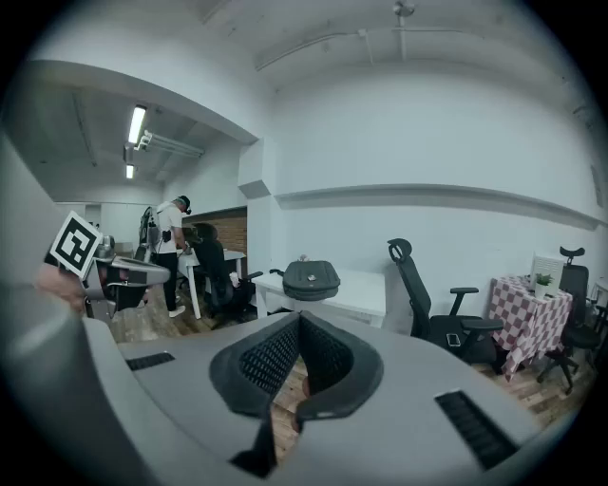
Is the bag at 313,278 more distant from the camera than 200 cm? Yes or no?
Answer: No.
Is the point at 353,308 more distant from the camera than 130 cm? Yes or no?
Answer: No.
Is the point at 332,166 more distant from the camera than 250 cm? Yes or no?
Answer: No.
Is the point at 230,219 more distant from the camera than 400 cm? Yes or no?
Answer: No.
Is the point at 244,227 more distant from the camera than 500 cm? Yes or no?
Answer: No.
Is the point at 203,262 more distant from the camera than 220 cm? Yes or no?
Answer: No.
